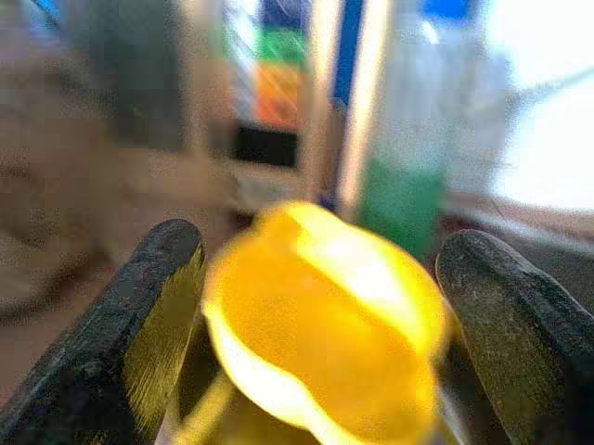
Distance of the spot at pixel <142, 331> from the lens, in cm? Round it. Digits only.
6
When you look at this photo, can you tell me which of the two, the spot at pixel <233, 428> or the spot at pixel <17, 329>, is positioned farther away from the camera that took it?
spot at pixel <17, 329>
Which is at a greater distance from the camera, the spot at pixel <360, 15> or the spot at pixel <579, 147>?
spot at pixel <579, 147>
does the spot at pixel <29, 217> sit further than 7.9 cm away from the lens
yes
Measure the straight-line distance from the spot at pixel <29, 217> to the spot at pixel <17, 329>. Give it in cm. Round it. Digits only.
7
